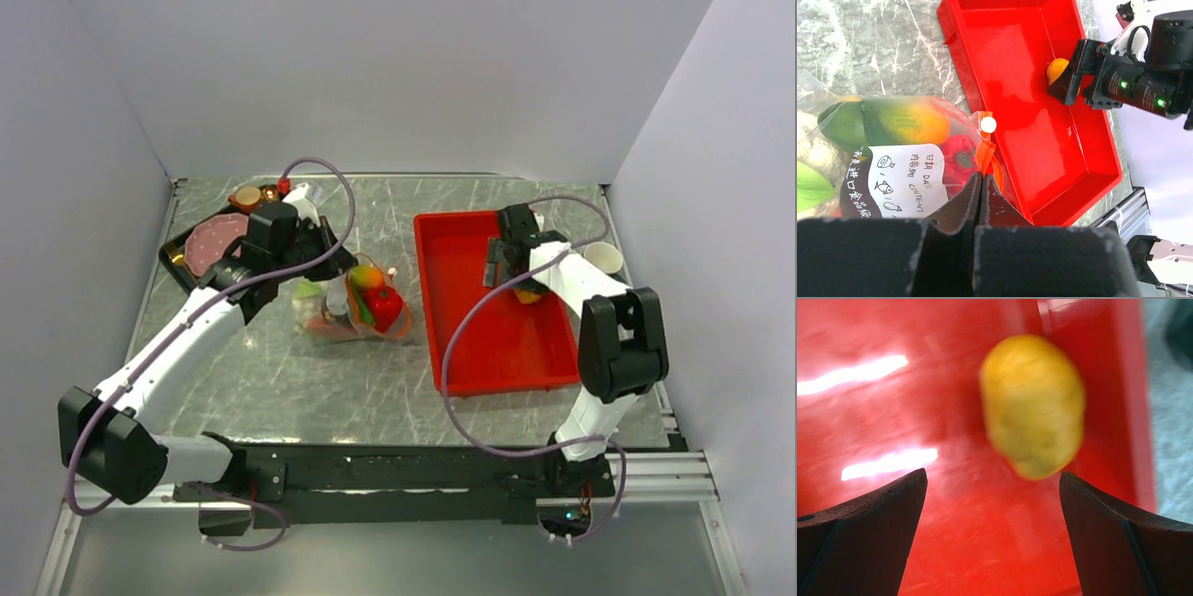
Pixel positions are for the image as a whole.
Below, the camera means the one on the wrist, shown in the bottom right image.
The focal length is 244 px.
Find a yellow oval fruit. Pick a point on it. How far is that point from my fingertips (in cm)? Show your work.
Where the fingertips would meet: at (991, 476), depth ≈ 14.9 cm
Yellow oval fruit: at (1032, 404), depth ≈ 13.5 cm
Ahead = object depth - fingertip depth = 13.5 - 14.9 = -1.4 cm
Right of the fingertips ≈ 2.3 cm
Down from the fingertips ≈ -4.2 cm
Total distance = sqrt(ahead^2 + right^2 + down^2) = sqrt((-1.4)^2 + 2.3^2 + (-4.2)^2) = 5.0 cm
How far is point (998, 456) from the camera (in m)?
0.20
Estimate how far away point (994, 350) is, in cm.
14.4
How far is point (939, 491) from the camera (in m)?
0.21
